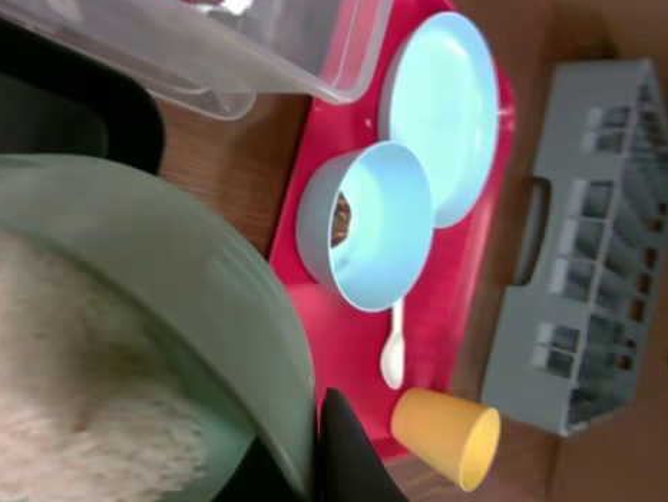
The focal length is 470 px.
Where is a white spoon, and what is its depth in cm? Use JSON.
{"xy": [393, 350], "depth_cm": 42.5}
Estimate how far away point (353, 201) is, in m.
0.356
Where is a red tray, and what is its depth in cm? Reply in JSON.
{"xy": [346, 330], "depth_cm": 38.7}
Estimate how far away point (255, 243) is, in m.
0.306
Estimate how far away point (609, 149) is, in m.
0.572
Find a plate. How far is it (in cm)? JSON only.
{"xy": [440, 93], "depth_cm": 42.7}
